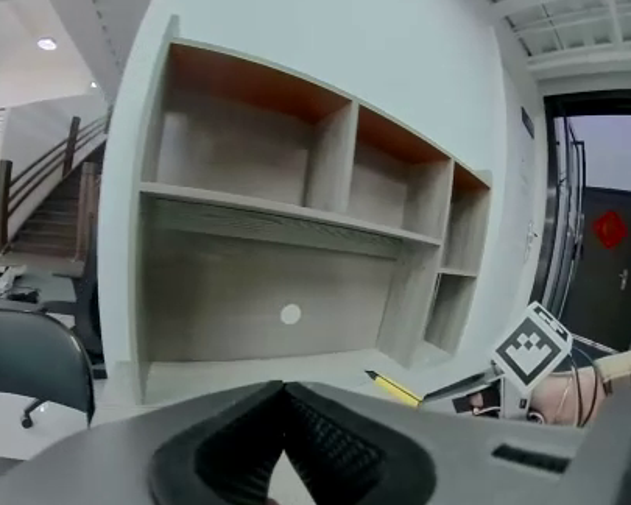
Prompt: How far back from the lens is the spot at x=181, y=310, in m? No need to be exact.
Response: 0.40

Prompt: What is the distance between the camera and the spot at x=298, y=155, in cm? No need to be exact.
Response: 48

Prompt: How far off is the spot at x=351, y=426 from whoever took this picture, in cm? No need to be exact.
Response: 6

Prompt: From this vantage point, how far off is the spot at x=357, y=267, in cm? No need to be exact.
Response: 60

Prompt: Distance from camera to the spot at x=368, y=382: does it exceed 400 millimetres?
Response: Yes

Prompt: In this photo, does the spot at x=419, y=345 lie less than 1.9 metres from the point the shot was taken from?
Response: Yes

